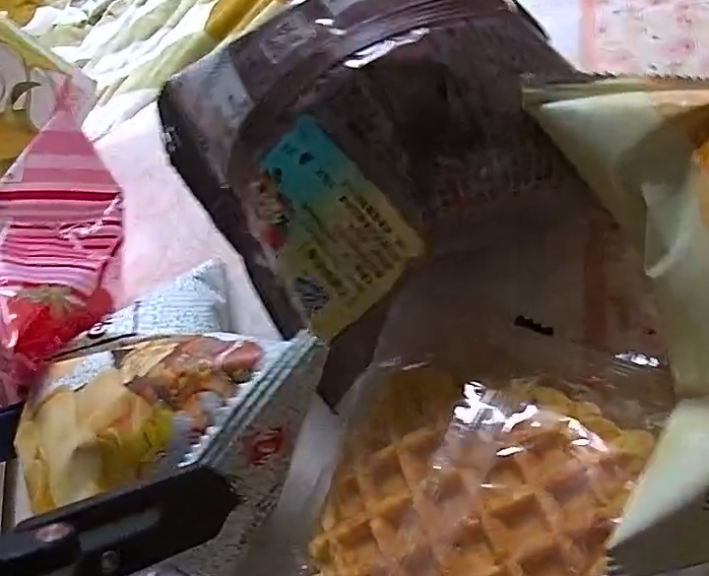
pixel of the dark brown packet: x=387, y=150
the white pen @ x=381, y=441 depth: Not in view.
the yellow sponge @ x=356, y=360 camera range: Can't see any yellow sponge.
